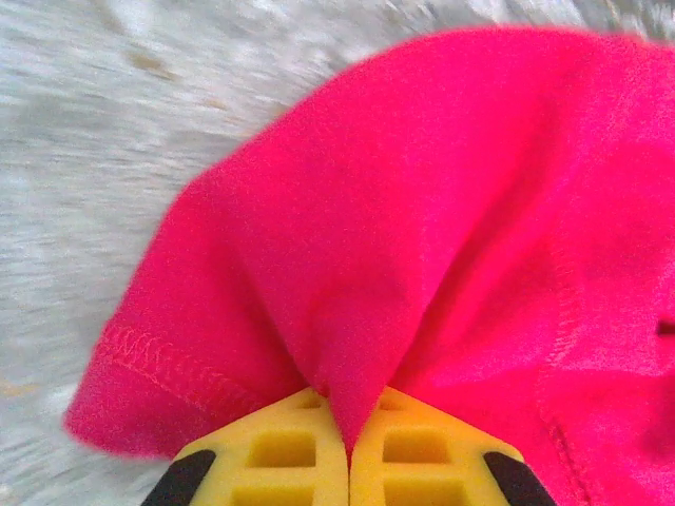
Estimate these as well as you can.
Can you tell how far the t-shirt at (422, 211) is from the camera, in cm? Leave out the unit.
10.7
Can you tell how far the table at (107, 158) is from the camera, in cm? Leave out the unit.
9.6
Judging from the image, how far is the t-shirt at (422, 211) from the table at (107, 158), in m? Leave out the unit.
0.078
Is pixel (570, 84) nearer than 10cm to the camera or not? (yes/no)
no
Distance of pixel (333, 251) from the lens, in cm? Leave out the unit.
10.2
